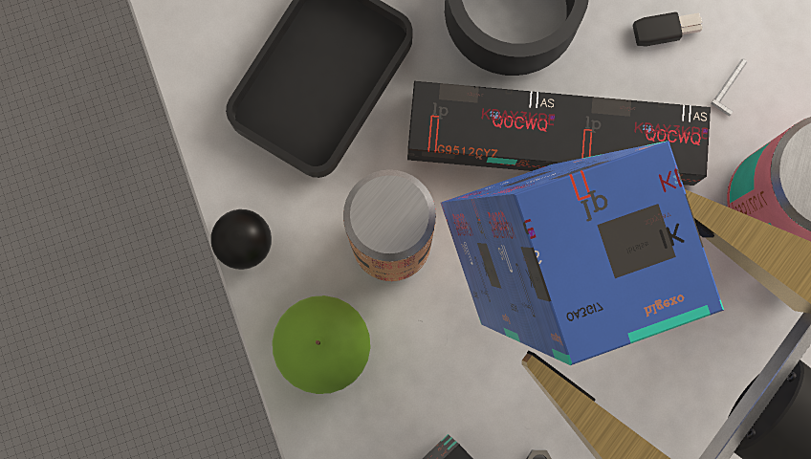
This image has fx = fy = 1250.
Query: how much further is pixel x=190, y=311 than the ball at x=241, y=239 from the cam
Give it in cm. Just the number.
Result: 90
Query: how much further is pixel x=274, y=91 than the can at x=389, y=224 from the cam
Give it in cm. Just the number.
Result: 14
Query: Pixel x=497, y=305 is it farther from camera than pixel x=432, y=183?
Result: No
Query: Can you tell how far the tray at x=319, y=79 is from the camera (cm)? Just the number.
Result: 85
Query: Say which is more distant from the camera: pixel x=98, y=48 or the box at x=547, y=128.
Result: pixel x=98, y=48
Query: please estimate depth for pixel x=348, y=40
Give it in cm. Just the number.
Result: 86
